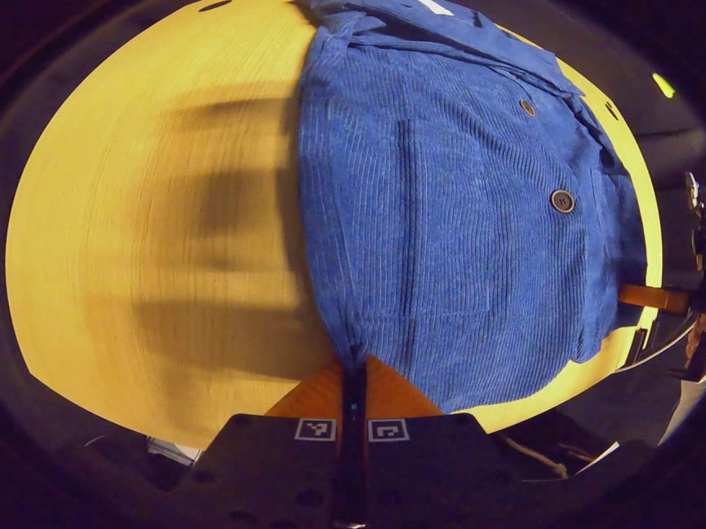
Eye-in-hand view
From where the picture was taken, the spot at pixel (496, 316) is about 15.6 cm away.
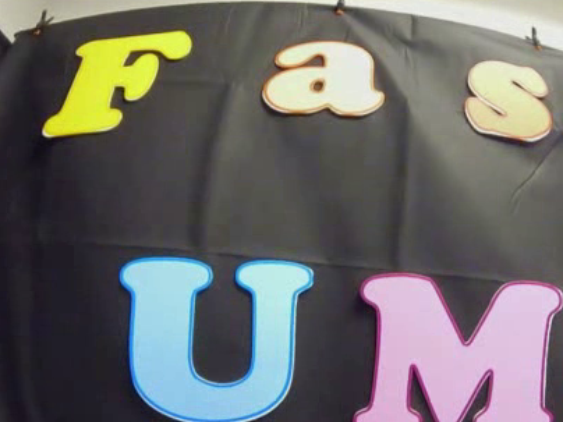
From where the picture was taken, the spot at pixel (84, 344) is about 73.4 cm away.
